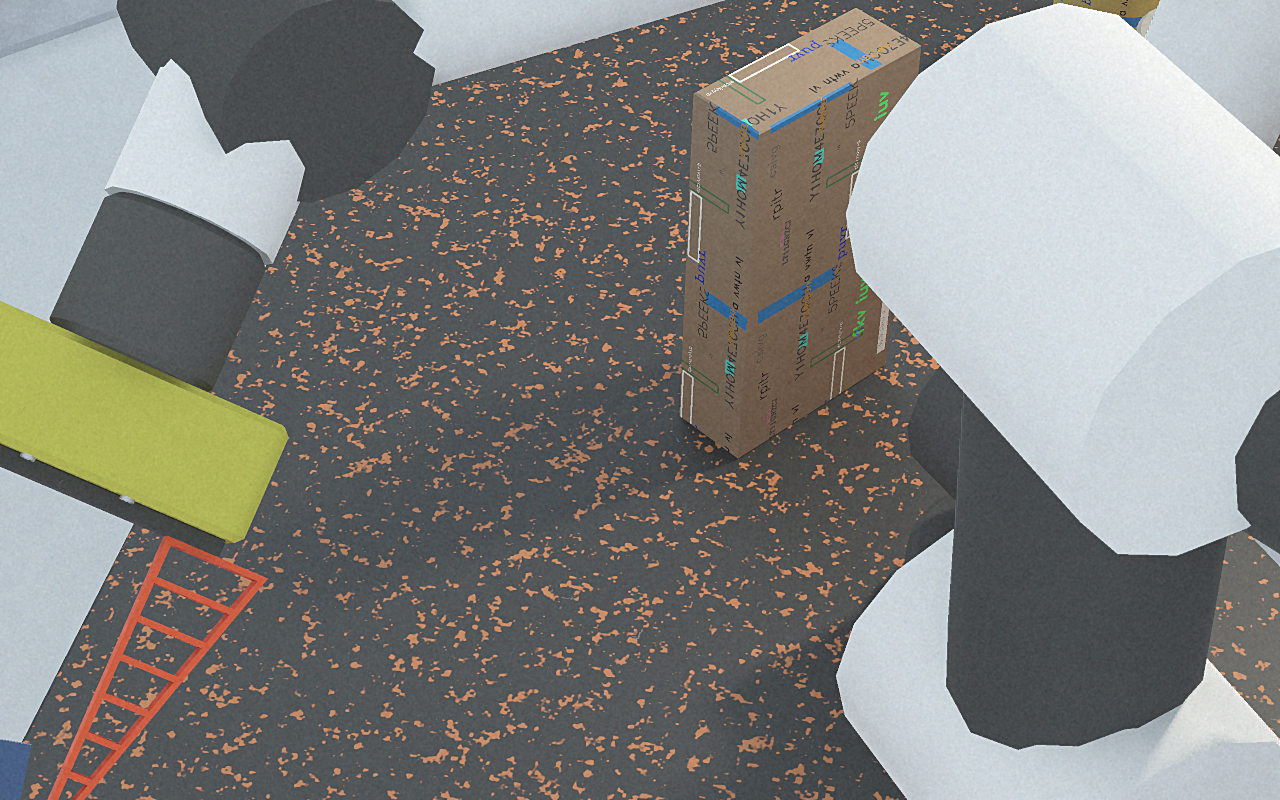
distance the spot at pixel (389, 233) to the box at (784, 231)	26 centimetres
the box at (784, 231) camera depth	111 centimetres
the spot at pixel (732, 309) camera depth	113 centimetres
